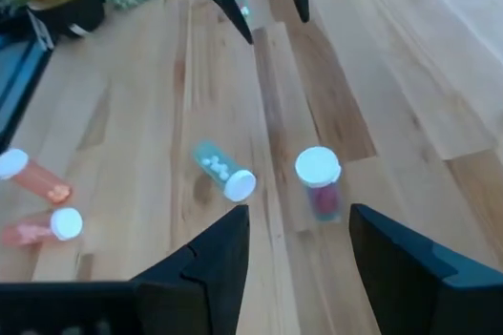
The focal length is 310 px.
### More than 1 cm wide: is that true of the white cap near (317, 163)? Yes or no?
yes

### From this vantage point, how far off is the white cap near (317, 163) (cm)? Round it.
19

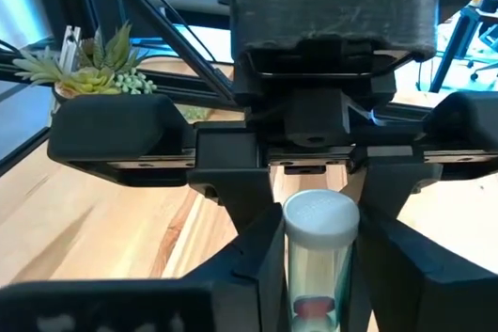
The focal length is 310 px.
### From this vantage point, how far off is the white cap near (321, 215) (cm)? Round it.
10

